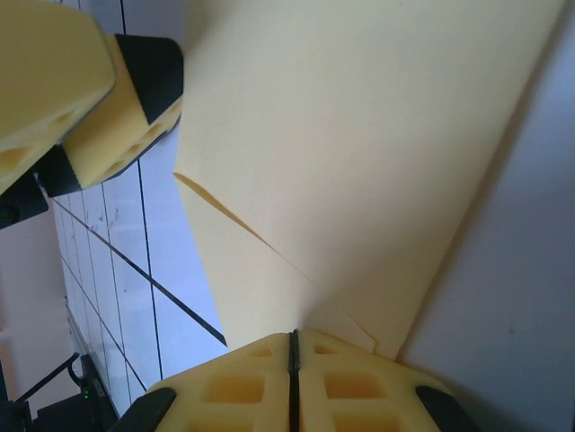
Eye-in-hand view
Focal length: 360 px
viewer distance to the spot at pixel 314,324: 3.7 inches
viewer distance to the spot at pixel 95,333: 16.8 inches
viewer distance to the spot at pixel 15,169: 3.0 inches
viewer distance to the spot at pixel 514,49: 2.0 inches
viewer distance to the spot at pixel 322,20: 2.9 inches
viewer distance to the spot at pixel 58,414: 16.1 inches
